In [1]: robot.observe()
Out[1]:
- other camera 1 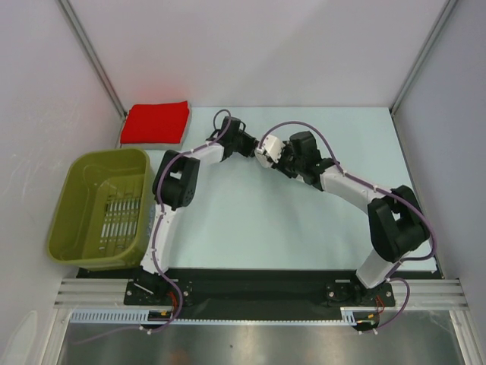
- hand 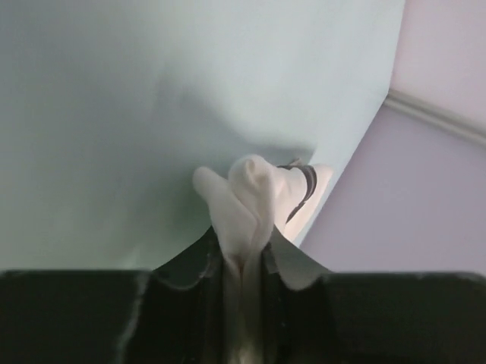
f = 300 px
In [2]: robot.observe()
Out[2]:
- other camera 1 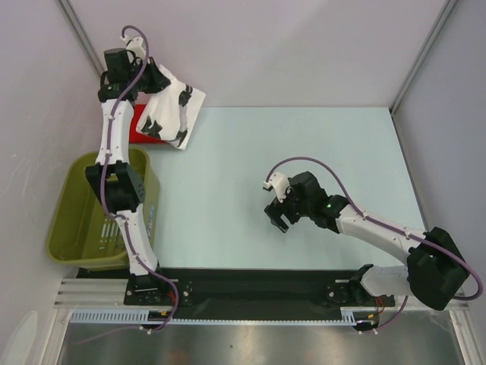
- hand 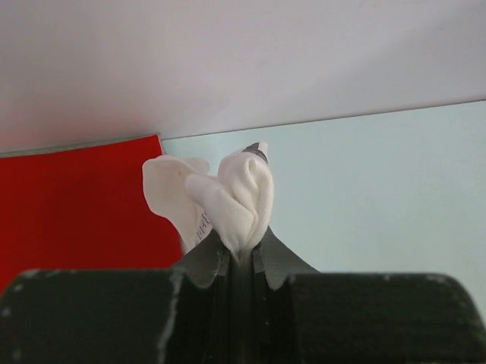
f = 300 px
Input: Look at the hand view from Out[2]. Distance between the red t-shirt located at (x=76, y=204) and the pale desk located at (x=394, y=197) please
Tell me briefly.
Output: About 51.4 centimeters, straight-line.
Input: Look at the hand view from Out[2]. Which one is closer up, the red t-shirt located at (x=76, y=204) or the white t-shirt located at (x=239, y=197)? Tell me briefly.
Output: The white t-shirt, by the look of it.
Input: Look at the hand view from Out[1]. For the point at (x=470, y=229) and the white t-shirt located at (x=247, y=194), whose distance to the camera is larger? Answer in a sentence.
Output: The point at (x=470, y=229) sits farther back.
